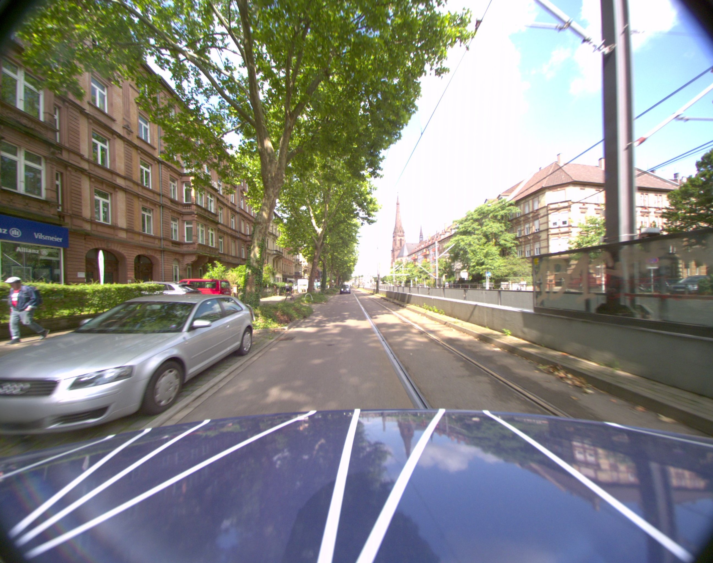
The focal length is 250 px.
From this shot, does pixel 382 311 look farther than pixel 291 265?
No

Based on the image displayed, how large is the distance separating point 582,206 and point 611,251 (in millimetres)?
45853

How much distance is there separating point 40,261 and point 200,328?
1581cm

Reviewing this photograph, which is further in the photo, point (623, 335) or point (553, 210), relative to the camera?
point (553, 210)

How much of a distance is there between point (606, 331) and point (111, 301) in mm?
15039

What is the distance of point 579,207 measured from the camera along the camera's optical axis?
36952 millimetres

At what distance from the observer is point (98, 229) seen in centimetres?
1590

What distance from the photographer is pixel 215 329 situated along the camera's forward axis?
4.55m

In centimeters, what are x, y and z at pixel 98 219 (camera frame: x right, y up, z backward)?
(-1714, 427, -1657)

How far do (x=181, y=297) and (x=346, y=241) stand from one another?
96.8 feet

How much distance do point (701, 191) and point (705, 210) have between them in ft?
9.25

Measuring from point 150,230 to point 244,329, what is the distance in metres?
21.4

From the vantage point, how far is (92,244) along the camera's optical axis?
15447mm

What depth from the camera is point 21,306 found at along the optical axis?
21.5 feet

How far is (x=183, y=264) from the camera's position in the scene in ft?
77.4

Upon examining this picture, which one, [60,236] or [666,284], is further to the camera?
[60,236]

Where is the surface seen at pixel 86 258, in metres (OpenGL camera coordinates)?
(-16.87, 1.58, -15.56)

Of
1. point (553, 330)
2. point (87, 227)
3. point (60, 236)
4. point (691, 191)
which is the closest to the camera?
point (553, 330)

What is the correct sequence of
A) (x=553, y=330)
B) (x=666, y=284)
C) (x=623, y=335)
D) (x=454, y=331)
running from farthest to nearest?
(x=454, y=331) > (x=553, y=330) > (x=623, y=335) > (x=666, y=284)

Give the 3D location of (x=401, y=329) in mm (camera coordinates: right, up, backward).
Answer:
(1554, -1601, -8936)

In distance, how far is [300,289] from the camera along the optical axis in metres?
50.1

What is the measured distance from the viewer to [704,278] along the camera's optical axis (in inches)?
105

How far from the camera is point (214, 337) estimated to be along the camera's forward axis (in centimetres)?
443
